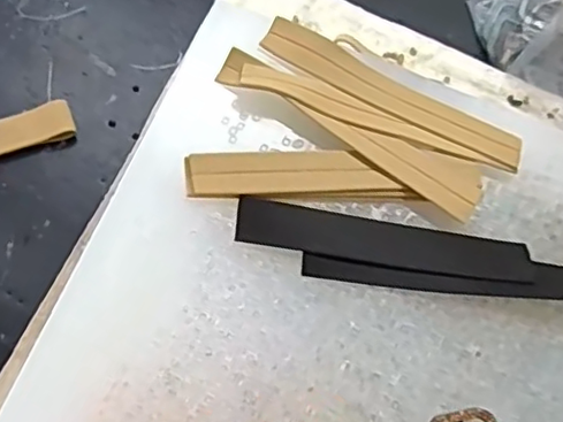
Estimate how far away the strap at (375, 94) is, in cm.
33.2
